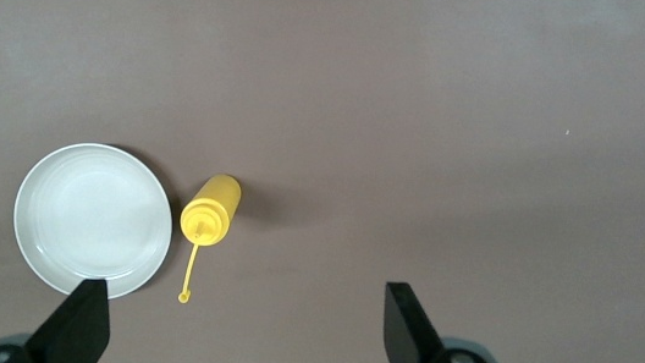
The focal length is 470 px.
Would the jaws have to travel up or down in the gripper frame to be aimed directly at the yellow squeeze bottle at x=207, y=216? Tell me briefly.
Move down.

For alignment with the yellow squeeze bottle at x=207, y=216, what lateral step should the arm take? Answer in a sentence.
Measured sideways from the fingers, the position of the yellow squeeze bottle at x=207, y=216 is 5.8 centimeters to the left.

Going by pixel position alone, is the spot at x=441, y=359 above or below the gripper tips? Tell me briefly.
In the picture, the spot at x=441, y=359 is below the gripper tips.

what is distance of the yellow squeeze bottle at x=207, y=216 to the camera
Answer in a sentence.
The distance from the camera to the yellow squeeze bottle at x=207, y=216 is 45.2 centimeters.

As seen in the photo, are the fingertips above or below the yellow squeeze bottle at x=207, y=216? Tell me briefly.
In the photo, the fingertips are below the yellow squeeze bottle at x=207, y=216.

